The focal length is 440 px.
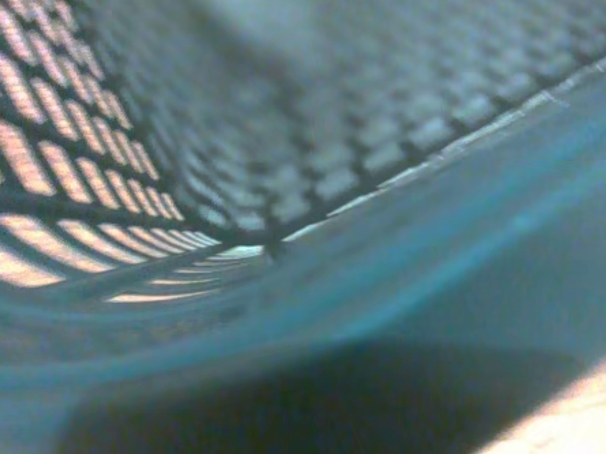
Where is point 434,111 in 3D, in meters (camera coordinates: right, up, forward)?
(0.090, 0.079, 0.302)

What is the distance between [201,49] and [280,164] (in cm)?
9.5

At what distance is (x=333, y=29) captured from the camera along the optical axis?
0.306 metres

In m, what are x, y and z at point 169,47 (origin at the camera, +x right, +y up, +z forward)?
(-0.089, 0.121, 0.300)

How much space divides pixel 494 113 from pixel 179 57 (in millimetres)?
219

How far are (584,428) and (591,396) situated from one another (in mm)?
24

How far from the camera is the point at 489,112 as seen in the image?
304 mm

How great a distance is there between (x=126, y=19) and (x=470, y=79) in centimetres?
24.0

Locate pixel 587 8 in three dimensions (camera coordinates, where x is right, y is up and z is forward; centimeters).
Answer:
(20.9, 16.0, 32.0)

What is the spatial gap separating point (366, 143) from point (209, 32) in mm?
130

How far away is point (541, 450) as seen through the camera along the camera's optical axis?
306 mm

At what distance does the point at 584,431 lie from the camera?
1.017 feet

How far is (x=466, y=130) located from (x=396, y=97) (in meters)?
0.053

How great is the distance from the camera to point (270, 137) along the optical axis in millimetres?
296

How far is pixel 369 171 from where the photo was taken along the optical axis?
0.972 ft

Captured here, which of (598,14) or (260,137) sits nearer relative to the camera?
(260,137)

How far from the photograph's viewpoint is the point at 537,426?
0.307 m

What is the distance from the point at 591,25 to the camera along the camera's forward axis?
31.7 cm

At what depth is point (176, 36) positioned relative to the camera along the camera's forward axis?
0.301 metres
